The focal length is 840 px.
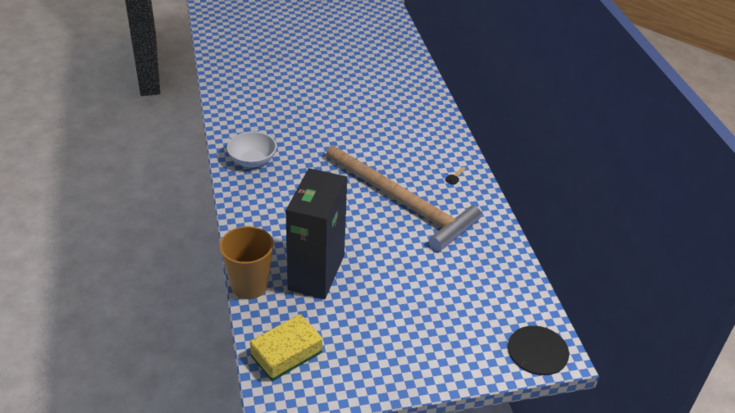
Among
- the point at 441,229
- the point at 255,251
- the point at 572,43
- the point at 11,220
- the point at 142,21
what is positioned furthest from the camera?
the point at 142,21

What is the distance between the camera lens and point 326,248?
3.971ft

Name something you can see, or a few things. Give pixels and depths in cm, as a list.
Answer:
- box [316,233]: 119.1 cm
- bowl [252,148]: 153.9 cm
- cup [246,250]: 128.3 cm
- hammer [410,200]: 142.7 cm

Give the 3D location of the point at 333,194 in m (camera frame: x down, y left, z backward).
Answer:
(-0.017, 0.049, -1.207)

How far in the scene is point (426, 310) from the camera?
4.175 feet

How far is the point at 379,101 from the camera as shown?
5.521 feet

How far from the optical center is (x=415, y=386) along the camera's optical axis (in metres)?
1.166

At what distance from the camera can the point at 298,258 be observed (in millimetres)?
1236

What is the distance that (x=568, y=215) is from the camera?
5.262 ft

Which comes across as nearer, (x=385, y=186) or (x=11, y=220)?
(x=385, y=186)

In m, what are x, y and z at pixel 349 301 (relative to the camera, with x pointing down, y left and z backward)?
(0.146, 0.028, -1.278)

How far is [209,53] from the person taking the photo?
1.787 m

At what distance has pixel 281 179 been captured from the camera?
1486mm

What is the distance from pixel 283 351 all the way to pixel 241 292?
0.145 m

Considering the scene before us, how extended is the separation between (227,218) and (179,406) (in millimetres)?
792

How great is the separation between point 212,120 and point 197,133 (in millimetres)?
1244

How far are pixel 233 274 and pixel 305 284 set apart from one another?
0.366ft

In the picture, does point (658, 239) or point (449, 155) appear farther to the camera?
point (449, 155)
